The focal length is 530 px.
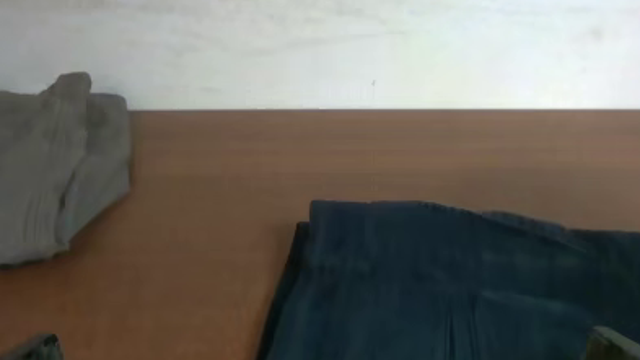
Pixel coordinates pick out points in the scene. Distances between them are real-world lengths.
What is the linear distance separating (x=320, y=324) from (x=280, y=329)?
0.082ft

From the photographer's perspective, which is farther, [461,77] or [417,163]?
[461,77]

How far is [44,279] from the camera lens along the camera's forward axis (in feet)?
1.196

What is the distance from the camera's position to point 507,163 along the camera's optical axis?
0.538 meters

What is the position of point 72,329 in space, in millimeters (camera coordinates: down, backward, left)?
(92, -327, 152)

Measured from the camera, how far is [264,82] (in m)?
0.612

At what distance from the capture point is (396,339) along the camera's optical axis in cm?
32.6

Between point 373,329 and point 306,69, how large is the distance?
1.176ft

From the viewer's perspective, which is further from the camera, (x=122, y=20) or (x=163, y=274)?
(x=122, y=20)

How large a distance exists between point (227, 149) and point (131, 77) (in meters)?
0.154

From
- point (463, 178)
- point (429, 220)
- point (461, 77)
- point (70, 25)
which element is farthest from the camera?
point (461, 77)

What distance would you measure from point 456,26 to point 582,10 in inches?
5.93

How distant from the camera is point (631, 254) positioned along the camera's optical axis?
0.401 meters

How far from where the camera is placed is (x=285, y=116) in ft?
2.013

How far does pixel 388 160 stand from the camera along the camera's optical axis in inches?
21.02

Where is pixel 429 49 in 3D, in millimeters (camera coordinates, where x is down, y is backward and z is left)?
(-152, -611, -127)

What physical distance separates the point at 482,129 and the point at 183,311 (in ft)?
1.336

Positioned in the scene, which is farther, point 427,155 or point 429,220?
point 427,155

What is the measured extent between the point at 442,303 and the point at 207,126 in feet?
1.117

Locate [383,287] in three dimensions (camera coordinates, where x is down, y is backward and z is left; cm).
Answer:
(7.3, -36.0, -4.3)

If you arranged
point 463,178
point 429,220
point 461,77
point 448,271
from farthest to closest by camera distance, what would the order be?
point 461,77
point 463,178
point 429,220
point 448,271

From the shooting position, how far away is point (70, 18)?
55.4 cm

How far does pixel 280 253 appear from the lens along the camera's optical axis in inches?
15.77
